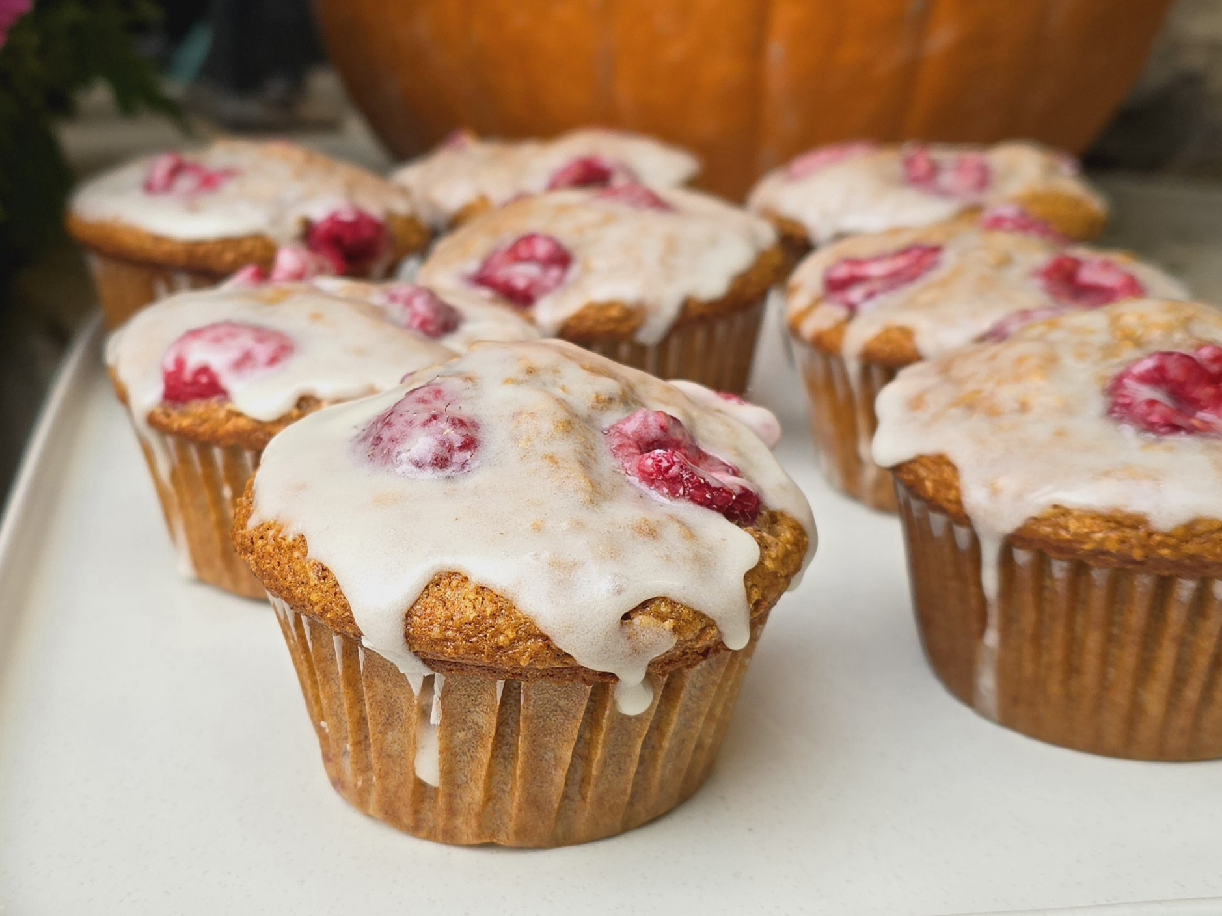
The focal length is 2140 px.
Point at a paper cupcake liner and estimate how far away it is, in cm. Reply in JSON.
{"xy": [506, 743], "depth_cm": 28.7}
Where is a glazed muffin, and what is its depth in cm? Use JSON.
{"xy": [523, 588], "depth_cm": 27.3}
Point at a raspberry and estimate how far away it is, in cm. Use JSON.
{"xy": [679, 466], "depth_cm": 28.8}
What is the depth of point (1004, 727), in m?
0.319
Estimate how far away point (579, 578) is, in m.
0.273
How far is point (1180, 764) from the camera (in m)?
0.310
